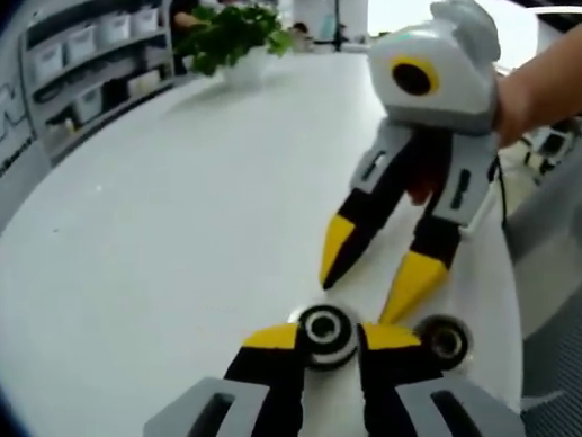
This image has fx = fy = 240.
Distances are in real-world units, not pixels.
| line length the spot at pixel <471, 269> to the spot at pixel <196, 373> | 0.217 metres. |
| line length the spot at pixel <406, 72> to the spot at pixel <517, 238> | 0.206 metres. |
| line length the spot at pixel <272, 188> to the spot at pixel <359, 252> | 0.128 metres. |
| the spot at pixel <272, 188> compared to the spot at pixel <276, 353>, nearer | The spot at pixel <276, 353>. |
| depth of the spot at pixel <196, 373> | 0.125 metres. |
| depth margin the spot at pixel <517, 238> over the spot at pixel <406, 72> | 0.062 metres. |
